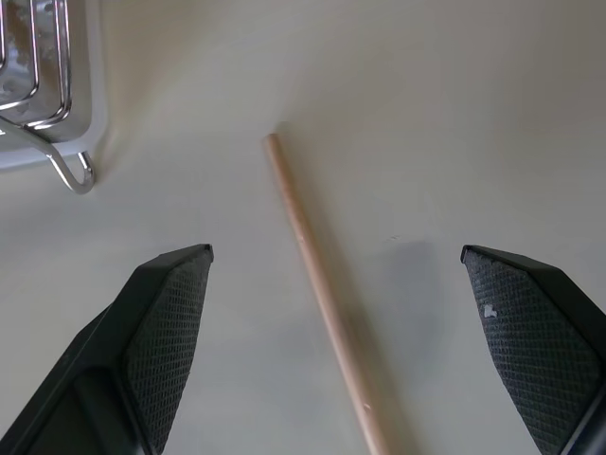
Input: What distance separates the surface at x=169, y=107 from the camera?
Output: 13.5 cm
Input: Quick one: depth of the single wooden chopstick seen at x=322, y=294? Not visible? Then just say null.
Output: 11.9 cm
